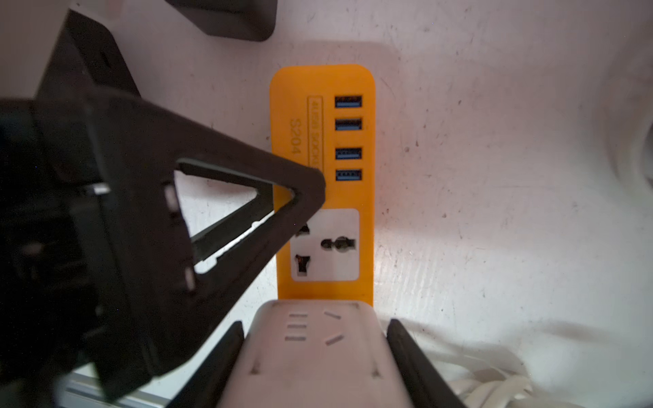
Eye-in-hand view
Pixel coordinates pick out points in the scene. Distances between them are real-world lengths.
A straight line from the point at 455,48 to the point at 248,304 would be 20.4 cm long.
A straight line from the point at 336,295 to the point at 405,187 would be 7.3 cm long.
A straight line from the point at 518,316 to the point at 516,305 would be 0.8 cm long.
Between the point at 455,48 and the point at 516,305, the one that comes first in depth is the point at 455,48.
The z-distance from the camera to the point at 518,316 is 15.0 cm.
